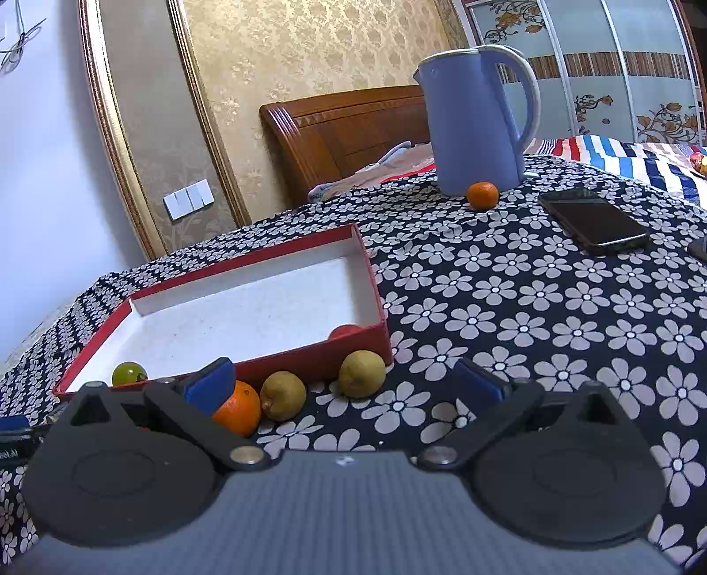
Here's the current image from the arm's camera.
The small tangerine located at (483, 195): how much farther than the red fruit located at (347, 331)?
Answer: approximately 18.5 centimetres
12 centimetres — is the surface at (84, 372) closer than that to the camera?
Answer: no
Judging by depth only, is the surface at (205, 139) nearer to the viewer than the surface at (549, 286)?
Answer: no
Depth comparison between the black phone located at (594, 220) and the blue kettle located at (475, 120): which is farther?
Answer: the blue kettle
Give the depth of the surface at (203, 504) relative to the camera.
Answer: approximately 4.1 centimetres
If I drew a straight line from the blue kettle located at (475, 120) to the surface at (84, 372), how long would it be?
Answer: approximately 61.1 centimetres
